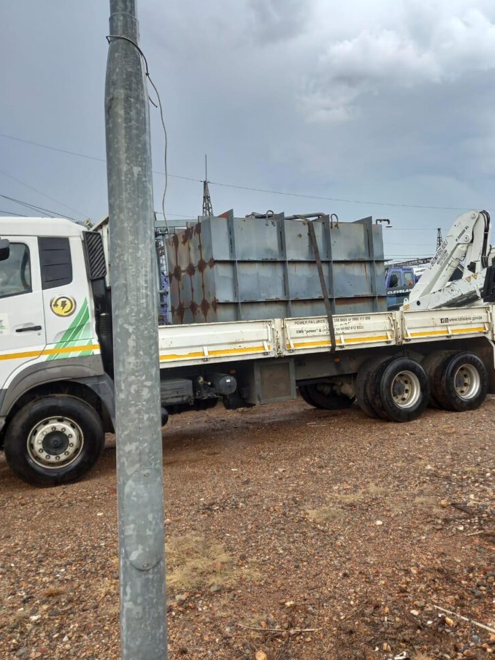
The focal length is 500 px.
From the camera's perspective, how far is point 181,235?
738 cm

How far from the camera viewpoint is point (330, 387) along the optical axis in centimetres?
799

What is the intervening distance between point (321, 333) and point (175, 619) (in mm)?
4500

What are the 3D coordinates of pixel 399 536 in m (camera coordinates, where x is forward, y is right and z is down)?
(3.48, 1.06, 1.44)

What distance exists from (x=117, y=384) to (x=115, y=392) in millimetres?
31

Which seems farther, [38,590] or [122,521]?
[38,590]

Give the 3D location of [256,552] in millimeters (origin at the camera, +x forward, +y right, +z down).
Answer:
(3408, 60, 1512)

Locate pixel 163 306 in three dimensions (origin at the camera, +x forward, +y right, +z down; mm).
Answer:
(8788, -1472, -418)

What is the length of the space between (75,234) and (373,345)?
4.16 meters

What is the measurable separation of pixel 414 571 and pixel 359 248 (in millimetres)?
5381

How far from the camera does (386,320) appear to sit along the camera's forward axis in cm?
719

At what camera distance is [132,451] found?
60.8 inches

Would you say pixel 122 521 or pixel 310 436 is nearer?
pixel 122 521

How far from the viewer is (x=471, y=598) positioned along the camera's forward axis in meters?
2.68

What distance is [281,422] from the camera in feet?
26.5

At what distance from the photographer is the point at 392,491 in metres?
4.40

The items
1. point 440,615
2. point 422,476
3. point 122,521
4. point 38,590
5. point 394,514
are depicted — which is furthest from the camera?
point 422,476

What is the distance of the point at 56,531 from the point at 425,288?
8.96m

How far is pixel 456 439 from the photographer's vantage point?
19.8 ft

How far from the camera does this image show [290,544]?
11.4 feet

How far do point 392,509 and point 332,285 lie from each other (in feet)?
13.1

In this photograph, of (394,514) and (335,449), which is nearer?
(394,514)

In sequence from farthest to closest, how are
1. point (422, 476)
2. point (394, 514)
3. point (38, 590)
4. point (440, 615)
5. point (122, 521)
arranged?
point (422, 476)
point (394, 514)
point (38, 590)
point (440, 615)
point (122, 521)
